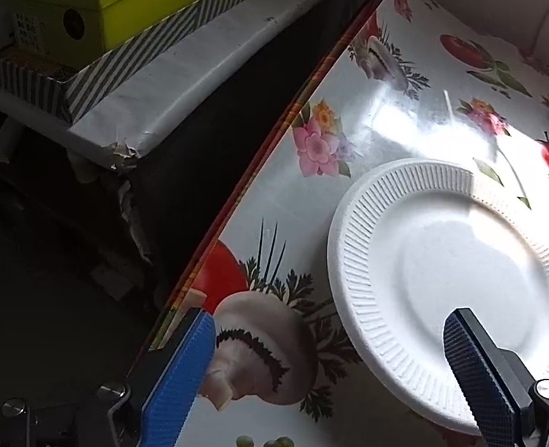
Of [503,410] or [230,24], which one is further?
[230,24]

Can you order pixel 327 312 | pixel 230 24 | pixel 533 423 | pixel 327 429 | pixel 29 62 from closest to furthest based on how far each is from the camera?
1. pixel 533 423
2. pixel 327 429
3. pixel 327 312
4. pixel 29 62
5. pixel 230 24

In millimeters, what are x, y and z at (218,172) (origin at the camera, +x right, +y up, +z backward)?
(-61, 55, -403)

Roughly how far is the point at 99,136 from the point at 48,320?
703mm

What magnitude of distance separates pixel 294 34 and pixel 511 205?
0.320m

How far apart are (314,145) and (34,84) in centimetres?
20.6

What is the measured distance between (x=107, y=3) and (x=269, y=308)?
215mm

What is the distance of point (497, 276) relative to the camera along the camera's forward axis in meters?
0.202

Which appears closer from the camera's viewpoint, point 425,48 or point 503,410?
point 503,410

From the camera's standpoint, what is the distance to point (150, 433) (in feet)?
0.224

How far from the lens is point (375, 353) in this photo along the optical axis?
14.7 cm

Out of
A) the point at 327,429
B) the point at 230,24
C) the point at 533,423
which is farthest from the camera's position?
the point at 230,24

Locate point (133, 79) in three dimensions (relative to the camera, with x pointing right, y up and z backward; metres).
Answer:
(-0.114, 0.111, -0.264)

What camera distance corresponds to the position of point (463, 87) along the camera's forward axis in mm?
316

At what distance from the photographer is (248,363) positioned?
0.530ft

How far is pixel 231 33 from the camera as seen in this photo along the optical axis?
1.039 ft

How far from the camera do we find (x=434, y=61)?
33.6 centimetres

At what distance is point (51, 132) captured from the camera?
238 mm

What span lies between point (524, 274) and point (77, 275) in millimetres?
871

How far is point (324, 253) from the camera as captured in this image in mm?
197

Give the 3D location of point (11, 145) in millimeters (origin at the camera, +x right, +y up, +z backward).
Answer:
(-470, 131, -528)

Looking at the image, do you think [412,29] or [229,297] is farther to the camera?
[412,29]

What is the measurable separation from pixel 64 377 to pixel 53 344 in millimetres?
79
